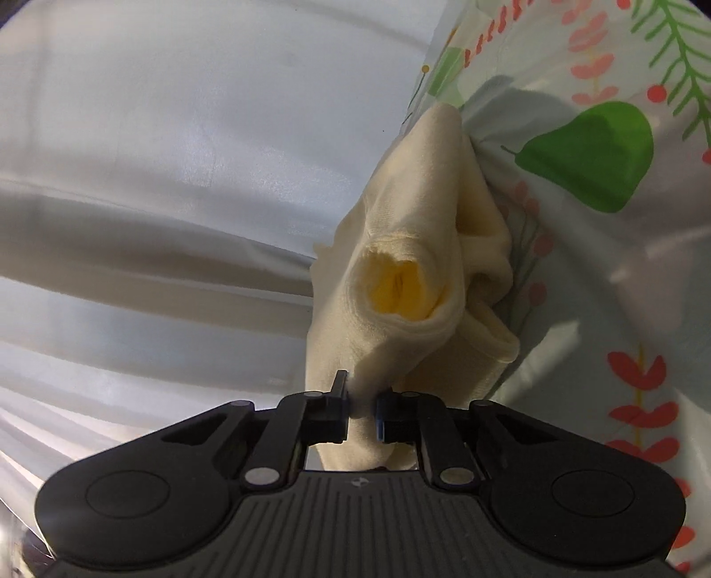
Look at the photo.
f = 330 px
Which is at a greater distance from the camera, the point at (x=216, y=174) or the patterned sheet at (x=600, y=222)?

the point at (x=216, y=174)

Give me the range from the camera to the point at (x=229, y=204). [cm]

approx. 41.0 centimeters

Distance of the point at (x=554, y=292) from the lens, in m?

approx. 0.113 meters

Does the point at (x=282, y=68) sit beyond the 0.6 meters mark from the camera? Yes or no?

no

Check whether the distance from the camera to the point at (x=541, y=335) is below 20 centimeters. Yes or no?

yes

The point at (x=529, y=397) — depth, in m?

approx. 0.114 meters

